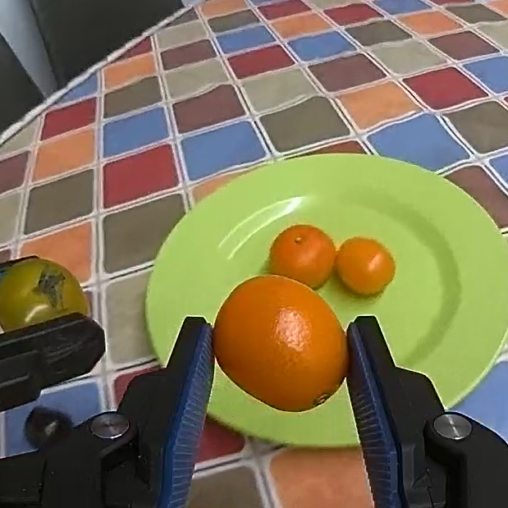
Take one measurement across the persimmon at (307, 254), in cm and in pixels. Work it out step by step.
True span: about 3.7 cm
Endpoints: (273, 242), (333, 264)
Span in the image = sqrt((333 - 273)^2 + (264 - 242)^2) = 64 px
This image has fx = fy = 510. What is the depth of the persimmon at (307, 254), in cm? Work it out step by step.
Distance from the camera = focal length * true span / span in the image = 510 * 3.7 / 64 = 29.5 cm
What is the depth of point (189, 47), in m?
0.62
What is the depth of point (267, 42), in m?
0.60
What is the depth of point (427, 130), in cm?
41.6
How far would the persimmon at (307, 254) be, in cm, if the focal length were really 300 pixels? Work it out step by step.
Distance from the camera = focal length * true span / span in the image = 300 * 3.7 / 64 = 17.3 cm
